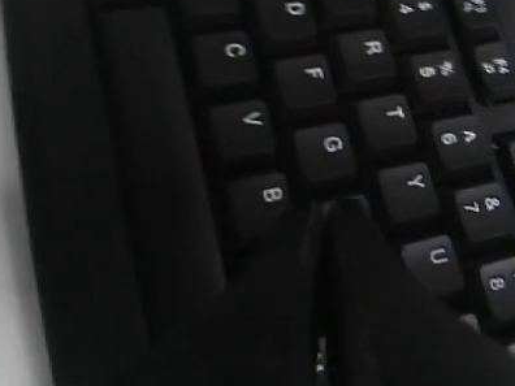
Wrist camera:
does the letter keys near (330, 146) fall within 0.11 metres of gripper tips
yes
